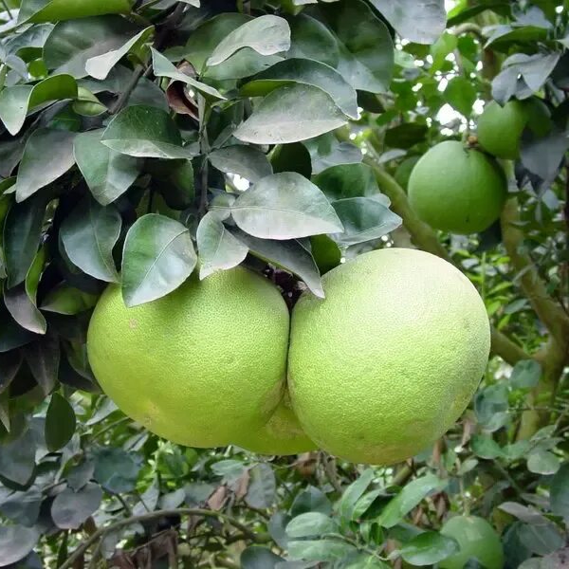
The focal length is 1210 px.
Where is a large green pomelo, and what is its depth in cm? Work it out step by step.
Pixel: (387, 355)
Opposite edges: (324, 449), (446, 262)
Apparent size = √((446 - 324)² + (449 - 262)²) = 223 px
Actual size ≈ 17.7 cm
Depth = focal length · actual size / apparent size = 1210 · 17.7 / 223 = 96.0 cm
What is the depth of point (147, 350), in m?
0.960
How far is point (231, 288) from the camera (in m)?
0.969
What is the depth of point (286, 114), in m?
0.958
